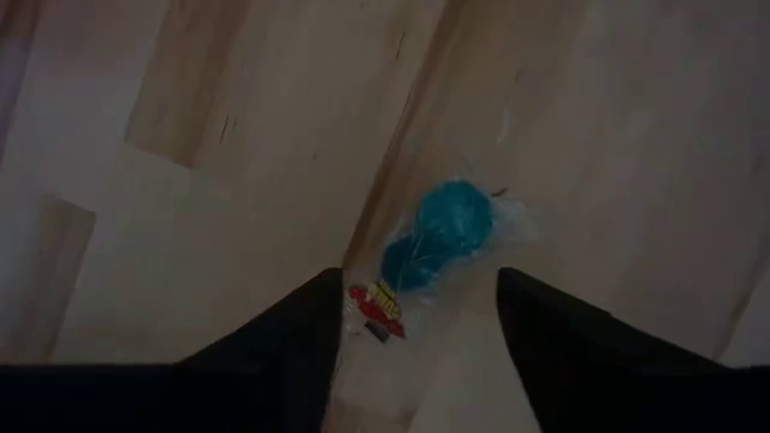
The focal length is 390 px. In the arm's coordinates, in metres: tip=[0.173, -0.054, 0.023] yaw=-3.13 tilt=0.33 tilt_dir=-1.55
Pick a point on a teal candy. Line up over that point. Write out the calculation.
Teal candy: pixel (452, 221)
Where the gripper would land: (416, 270)
Error right in the picture ~ 0.012 m
Error up in the picture ~ 0.018 m
Picture right, in the arm's axes = (cos(yaw), sin(yaw)) = (cos(-3.13), sin(-3.13)) = (-1.000, -0.012)
Picture up, in the arm's axes = (-sin(yaw), cos(yaw)) = (0.012, -1.000)
Move = error right * picture right + error up * picture up = 0.012 * (-1.000, -0.012) + 0.018 * (0.012, -1.000) = (-0.012, -0.018) m
Target = tip + move = (0.173, -0.054) + (-0.012, -0.018) = (0.161, -0.072) m
Distance to move = sqrt((-0.012)**2 + (-0.018)**2) = 0.022 m
Already lined up (within 0.02 m)? 0.022 >= 0.02, so no
